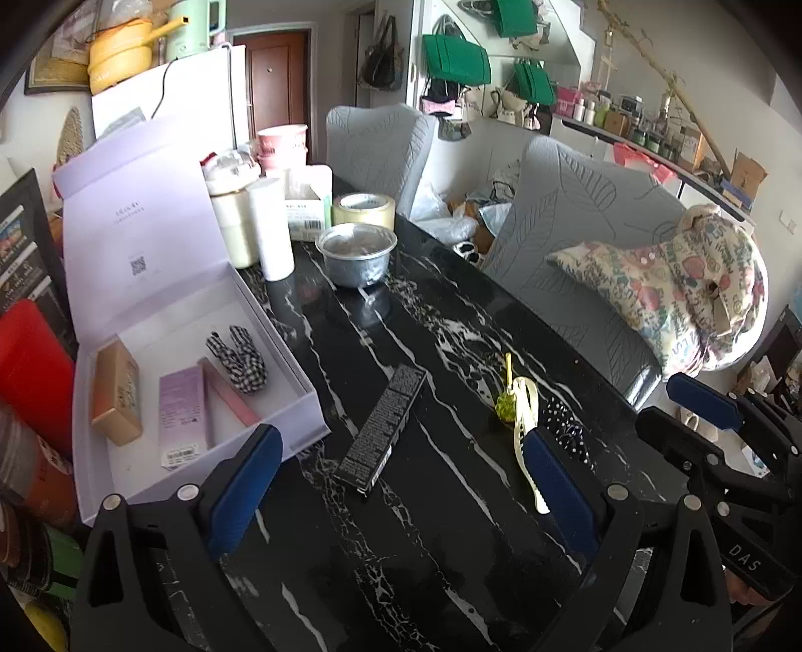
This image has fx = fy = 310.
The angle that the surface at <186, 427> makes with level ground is 7 degrees.
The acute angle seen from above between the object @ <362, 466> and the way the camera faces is 21 degrees.
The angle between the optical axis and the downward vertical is 47 degrees.
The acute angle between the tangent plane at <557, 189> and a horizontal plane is 66 degrees.
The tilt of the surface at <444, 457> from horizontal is 0 degrees.
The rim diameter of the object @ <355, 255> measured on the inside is 8.8 cm.
